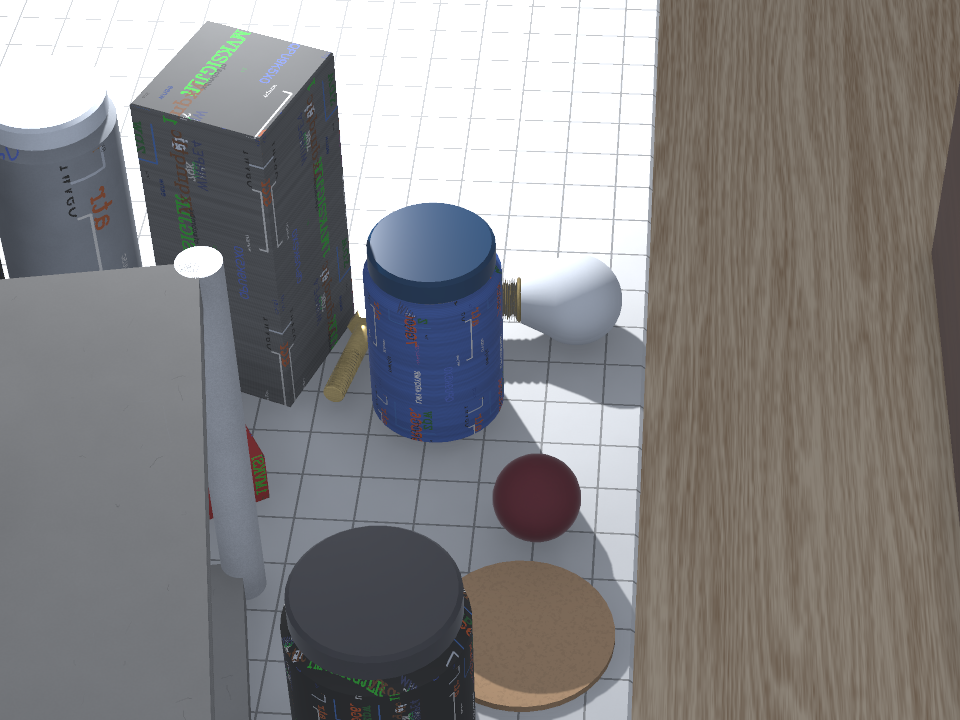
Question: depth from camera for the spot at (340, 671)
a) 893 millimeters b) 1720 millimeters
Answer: a

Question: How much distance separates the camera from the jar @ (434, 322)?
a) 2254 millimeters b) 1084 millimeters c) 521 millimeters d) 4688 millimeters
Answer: b

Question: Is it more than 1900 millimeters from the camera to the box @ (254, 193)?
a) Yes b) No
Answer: b

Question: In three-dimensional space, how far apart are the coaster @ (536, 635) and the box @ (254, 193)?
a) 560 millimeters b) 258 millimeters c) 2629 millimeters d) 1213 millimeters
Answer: b

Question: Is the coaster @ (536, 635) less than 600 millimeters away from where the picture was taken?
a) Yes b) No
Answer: b

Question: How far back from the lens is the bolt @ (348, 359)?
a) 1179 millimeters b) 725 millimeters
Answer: a

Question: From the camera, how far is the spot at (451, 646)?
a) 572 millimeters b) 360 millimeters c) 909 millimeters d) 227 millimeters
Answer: c

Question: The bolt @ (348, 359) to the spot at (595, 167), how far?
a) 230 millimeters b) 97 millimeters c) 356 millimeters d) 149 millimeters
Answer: a

